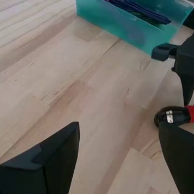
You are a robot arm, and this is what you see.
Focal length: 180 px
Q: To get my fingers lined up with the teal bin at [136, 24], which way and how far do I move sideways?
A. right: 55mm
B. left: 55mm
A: A
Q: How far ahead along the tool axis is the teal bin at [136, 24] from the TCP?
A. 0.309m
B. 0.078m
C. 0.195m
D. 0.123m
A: A
